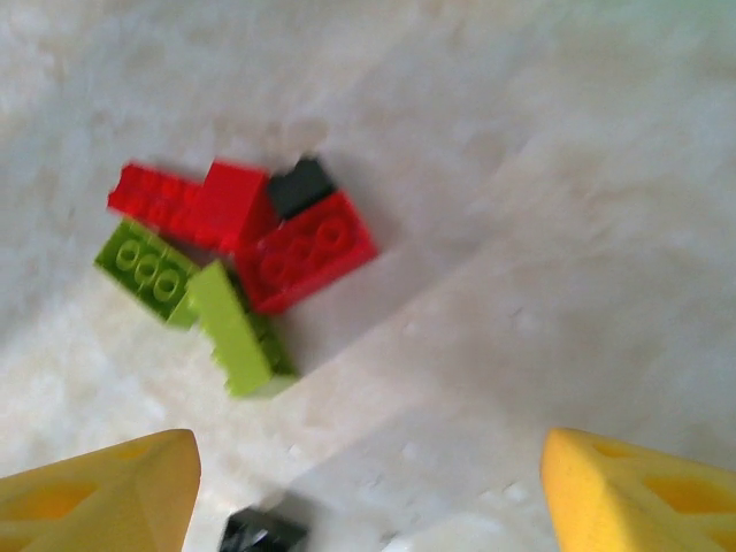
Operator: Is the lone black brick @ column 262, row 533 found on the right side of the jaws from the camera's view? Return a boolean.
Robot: false
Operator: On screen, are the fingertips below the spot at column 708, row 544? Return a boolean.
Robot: false
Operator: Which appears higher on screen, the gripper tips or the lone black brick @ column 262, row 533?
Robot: the gripper tips
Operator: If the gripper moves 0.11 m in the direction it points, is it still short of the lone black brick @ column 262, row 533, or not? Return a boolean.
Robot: false
